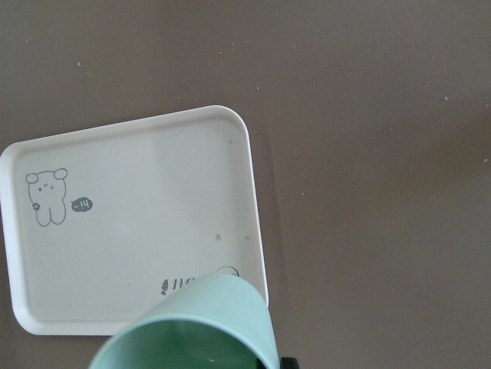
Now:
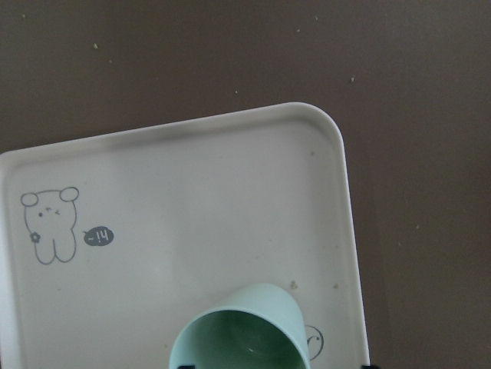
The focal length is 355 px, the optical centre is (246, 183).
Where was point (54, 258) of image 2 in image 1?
[50, 222]
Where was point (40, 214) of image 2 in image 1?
[39, 189]
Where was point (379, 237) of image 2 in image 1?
[276, 201]
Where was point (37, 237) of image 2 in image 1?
[37, 206]
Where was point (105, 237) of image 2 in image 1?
[86, 205]
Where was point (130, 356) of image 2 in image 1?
[104, 292]
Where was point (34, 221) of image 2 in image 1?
[35, 194]
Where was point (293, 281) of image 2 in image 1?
[218, 234]
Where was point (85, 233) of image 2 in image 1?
[72, 202]
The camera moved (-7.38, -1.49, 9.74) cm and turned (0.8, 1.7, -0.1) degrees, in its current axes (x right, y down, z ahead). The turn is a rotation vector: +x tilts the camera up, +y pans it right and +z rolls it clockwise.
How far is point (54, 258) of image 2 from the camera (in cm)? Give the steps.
Match in image 1: (50, 222)
Lens distortion: small
With the camera's turn undone = (50, 222) rotated by (-0.8, -1.7, 0.1) degrees = (36, 227)
Disparity in y = 227 - 258 = -31 px
Pixels from centre = 227 - 183 = 44 px
Depth = (focal length · move down - pixels from centre · move ahead) / disparity = (355 · (-1.49) - 44 · 9.74) / (-31) = (-528.95 - 428.56) / (-31) = -957.51 / (-31) = 30.9 cm
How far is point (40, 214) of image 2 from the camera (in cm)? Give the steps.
Match in image 1: (39, 189)
Lens distortion: small
With the camera's turn undone = (39, 189) rotated by (-0.8, -1.7, 0.1) degrees = (25, 194)
Disparity in y = 194 - 214 = -20 px
Pixels from centre = 194 - 183 = 11 px
Depth = (focal length · move down - pixels from centre · move ahead) / disparity = (355 · (-1.49) - 11 · 9.74) / (-20) = (-528.95 - 107.14) / (-20) = -636.09 / (-20) = 31.8 cm
